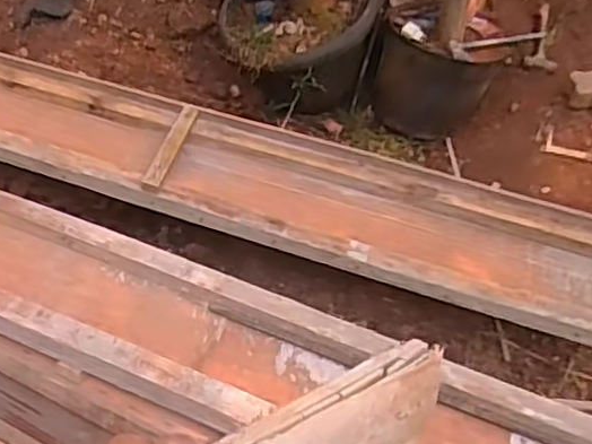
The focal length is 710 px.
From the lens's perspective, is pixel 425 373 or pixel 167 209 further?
pixel 167 209

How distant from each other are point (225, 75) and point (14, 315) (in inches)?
55.52

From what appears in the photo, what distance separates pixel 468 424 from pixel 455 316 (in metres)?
0.645

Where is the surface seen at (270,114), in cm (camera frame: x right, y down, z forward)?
(-10.2, -36.0, 247.7)

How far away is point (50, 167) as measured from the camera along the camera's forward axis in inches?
65.54

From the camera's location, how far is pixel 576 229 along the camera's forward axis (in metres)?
1.852

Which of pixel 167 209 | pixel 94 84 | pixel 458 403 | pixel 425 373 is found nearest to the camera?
pixel 425 373

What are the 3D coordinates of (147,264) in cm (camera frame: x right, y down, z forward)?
(-29.9, 8.5, 138.3)

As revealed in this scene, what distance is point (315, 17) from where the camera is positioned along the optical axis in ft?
7.472

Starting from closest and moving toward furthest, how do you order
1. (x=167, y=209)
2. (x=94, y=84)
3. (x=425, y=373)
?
1. (x=425, y=373)
2. (x=167, y=209)
3. (x=94, y=84)

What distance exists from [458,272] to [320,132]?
0.919 m

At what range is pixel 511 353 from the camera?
1.886 m

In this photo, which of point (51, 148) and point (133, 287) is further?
point (51, 148)

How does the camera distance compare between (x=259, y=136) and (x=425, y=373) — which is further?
(x=259, y=136)

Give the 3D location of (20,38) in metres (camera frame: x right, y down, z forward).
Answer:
(-0.956, -0.636, 2.383)

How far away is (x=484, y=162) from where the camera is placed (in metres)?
2.354

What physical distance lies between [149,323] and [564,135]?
1572 millimetres

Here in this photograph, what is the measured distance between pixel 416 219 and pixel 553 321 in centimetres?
36.7

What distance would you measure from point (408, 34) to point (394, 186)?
718mm

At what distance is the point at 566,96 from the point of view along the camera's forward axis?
8.028 feet

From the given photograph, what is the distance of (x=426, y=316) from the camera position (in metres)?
1.909

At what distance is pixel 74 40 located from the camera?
2.417 m

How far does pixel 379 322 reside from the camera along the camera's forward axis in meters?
1.909
